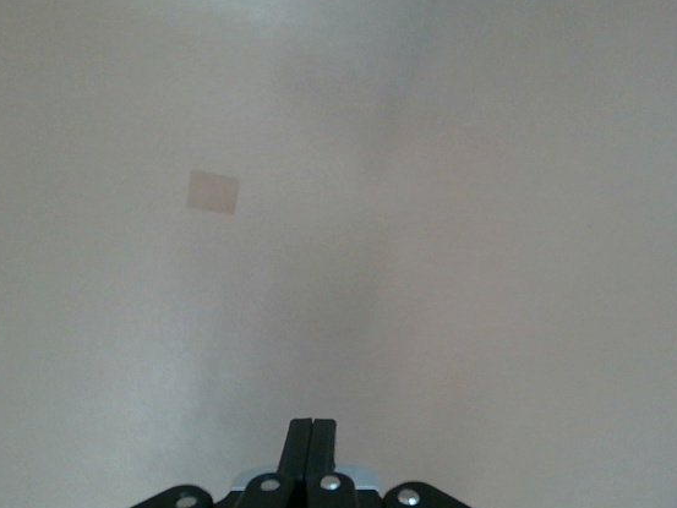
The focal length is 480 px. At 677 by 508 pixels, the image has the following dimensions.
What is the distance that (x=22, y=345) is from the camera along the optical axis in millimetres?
306

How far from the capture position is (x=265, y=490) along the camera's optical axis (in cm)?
11.3

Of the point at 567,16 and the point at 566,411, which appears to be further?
the point at 566,411

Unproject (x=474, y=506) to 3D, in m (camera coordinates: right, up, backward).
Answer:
(0.112, -0.208, -0.381)

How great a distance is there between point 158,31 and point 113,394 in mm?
234

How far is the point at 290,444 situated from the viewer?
13.9 cm

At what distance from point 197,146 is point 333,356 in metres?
0.166

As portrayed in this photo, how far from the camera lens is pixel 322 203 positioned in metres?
0.307

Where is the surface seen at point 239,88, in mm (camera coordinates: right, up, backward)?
(-59, 98, -285)

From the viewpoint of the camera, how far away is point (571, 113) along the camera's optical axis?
31.1cm

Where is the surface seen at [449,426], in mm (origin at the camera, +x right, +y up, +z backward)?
(86, -133, -359)

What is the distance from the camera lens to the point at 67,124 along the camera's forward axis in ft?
0.913

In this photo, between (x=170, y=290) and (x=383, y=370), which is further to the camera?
(x=383, y=370)

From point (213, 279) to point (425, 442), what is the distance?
0.665ft

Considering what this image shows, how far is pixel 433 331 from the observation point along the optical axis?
0.338 meters

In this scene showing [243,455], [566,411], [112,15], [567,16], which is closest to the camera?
[112,15]

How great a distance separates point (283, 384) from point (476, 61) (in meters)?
0.250

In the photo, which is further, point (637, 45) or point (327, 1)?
point (637, 45)

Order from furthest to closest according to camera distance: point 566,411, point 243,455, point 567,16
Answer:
1. point 566,411
2. point 243,455
3. point 567,16

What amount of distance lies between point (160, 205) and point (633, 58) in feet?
1.041

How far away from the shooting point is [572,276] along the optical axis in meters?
0.341

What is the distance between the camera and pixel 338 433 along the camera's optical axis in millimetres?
350

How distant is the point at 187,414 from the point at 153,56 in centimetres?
23.3
